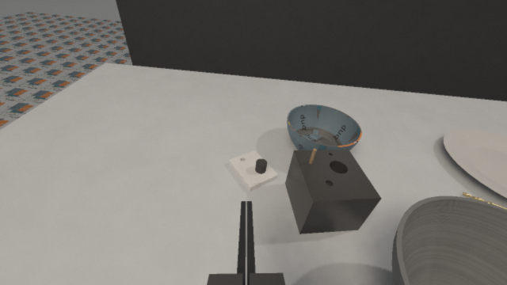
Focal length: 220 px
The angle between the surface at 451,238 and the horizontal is 60°.
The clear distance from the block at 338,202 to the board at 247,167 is 1.4 centimetres.
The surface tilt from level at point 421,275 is 52°.
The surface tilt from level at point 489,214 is 77°.
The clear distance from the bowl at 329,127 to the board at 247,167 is 5.7 centimetres.
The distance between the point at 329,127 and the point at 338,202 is 21.4 centimetres.
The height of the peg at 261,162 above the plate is 1.6 centimetres.
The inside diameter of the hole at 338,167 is 2.2 centimetres.
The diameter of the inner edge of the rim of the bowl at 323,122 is 11.7 centimetres.
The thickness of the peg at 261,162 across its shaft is 1.7 centimetres.
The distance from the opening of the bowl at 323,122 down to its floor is 5.0 centimetres.
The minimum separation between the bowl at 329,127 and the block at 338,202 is 2.0 centimetres.
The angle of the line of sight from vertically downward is 51°.
